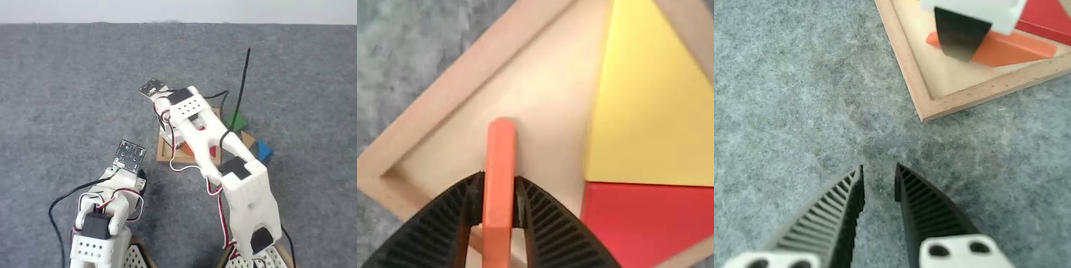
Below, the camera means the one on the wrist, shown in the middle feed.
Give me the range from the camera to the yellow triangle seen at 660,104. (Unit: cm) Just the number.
11.0
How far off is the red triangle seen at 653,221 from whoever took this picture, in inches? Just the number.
5.0
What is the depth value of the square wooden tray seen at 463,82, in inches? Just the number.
4.1
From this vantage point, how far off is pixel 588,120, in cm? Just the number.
11.6
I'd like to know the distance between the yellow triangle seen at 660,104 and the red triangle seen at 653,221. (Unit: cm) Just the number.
4.7
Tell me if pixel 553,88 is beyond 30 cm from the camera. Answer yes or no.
No
